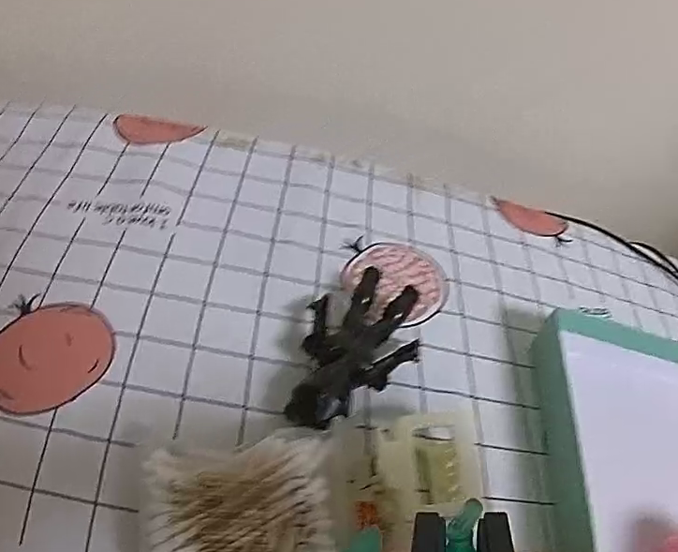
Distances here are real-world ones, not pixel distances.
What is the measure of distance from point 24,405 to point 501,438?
0.762 ft

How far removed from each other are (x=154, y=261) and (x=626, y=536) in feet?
0.947

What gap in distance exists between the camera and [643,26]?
367 mm

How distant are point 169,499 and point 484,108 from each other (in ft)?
1.199

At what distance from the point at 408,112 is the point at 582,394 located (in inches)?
9.82

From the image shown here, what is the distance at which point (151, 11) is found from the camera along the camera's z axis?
39.1 cm

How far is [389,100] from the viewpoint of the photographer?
1.412 feet

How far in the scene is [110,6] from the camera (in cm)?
38.6

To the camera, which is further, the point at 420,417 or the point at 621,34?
the point at 621,34

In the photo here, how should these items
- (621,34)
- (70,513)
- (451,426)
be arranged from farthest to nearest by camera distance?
(621,34)
(451,426)
(70,513)

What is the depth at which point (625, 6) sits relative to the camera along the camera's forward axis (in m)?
0.359

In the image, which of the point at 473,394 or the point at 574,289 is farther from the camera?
the point at 574,289

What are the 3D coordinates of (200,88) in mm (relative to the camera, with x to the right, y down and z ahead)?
(-112, -149, 430)

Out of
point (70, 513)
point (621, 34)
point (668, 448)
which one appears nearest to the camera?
point (70, 513)

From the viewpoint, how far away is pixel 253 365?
27.3 centimetres

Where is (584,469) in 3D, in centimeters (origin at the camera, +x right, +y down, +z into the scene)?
(11.0, 8.6, 23.1)

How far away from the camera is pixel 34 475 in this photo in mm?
207

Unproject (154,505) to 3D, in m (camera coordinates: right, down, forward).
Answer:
(-0.067, 0.076, 0.183)

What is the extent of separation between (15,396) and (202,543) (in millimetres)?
120

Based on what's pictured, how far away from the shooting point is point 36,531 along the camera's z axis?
0.190 m

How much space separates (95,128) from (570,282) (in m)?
0.358

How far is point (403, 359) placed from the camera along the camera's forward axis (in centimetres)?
27.4

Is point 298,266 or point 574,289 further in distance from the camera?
point 574,289
